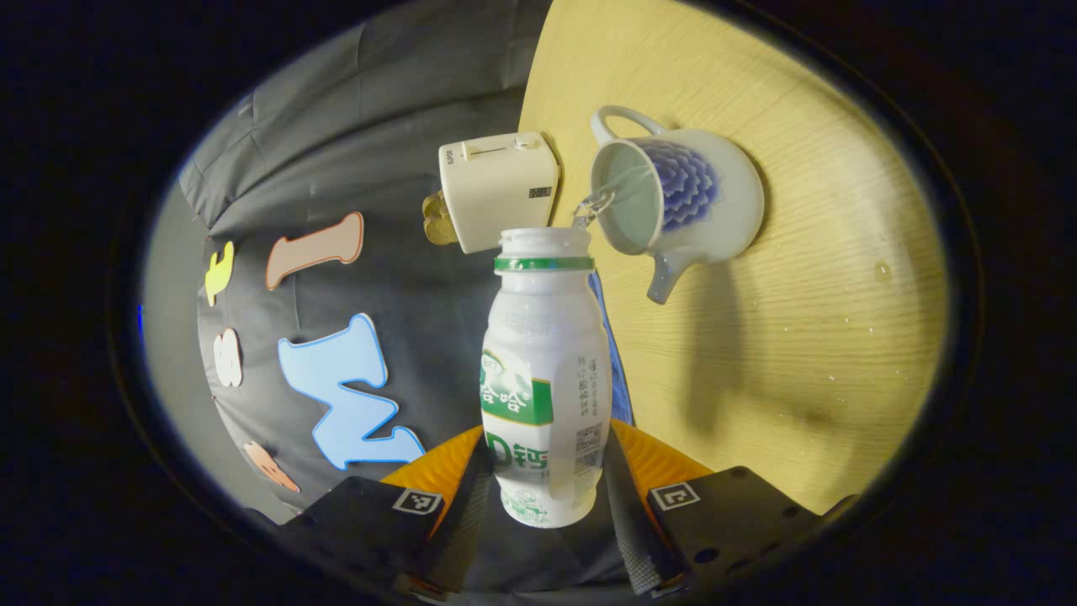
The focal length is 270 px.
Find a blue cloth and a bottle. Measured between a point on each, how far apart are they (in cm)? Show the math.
Blue cloth: at (623, 402), depth ≈ 32.4 cm
Bottle: at (543, 369), depth ≈ 8.9 cm
Offset across the image ≈ 16.3 cm
Depth offset = 32.4 - 8.9 = 23.5 cm
Straight-line distance = √(offset across the image² + depth offset²) = √(16.3² + 23.5²) = 28.6 cm
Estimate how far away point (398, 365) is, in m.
0.464
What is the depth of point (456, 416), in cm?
47.4
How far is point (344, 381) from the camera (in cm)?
43.5
